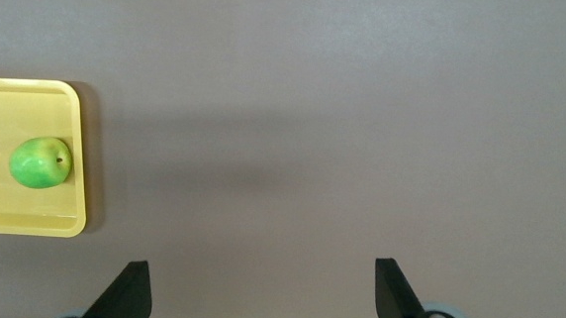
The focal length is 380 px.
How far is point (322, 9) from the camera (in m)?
0.583
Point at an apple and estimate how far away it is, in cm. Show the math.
Pixel: (41, 162)
Endpoints: (40, 137), (40, 187)
Size in pixels = 187 − 137 = 50 px
Real size ≈ 7.9 cm
Distance from the camera = focal length × real size / size in pixels = 380 × 7.9 / 50 = 60.0 cm
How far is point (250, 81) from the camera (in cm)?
60.9
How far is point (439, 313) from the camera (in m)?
0.107
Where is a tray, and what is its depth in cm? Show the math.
Pixel: (12, 111)
Endpoints: (27, 79), (27, 234)
Size in pixels = 234 − 79 = 155 px
Real size ≈ 26.6 cm
Distance from the camera = focal length × real size / size in pixels = 380 × 26.6 / 155 = 65.2 cm
